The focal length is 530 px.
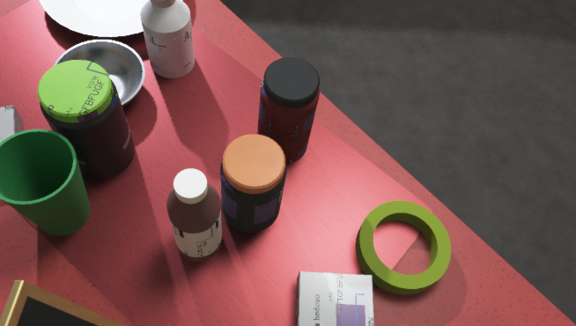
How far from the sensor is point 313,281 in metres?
0.57

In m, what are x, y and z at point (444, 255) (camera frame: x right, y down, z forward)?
(0.180, 0.107, 0.603)

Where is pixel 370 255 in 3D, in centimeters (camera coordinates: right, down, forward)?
(9.3, 10.4, 59.5)

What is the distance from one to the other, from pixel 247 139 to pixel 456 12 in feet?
5.18

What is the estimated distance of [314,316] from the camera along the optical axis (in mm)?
553

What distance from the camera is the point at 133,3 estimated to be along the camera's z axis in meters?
0.77

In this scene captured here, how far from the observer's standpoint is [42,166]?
577 millimetres

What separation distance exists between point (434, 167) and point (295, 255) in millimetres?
1051

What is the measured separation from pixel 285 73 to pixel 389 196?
212 millimetres

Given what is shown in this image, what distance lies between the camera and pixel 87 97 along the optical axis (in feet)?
1.73

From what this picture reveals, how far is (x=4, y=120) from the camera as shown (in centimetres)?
63.0

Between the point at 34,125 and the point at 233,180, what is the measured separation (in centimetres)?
30.5

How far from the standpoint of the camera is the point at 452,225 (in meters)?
0.65

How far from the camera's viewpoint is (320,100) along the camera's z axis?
725mm
